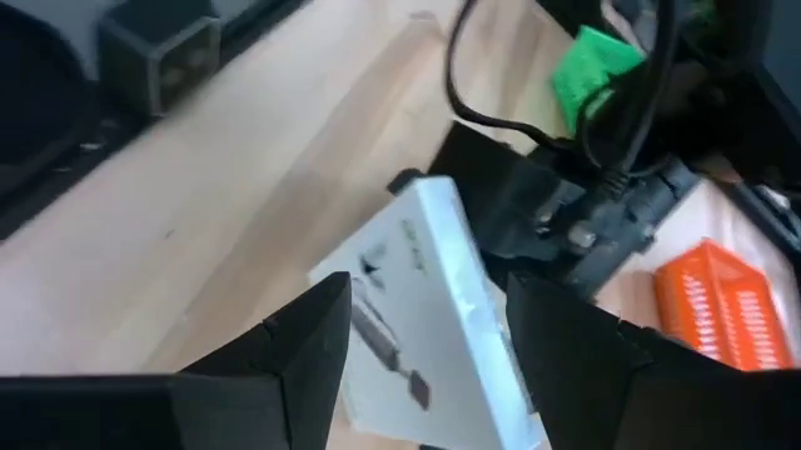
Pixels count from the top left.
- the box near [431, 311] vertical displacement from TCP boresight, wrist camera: 0.018 metres down
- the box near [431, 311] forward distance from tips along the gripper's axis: 0.018 metres
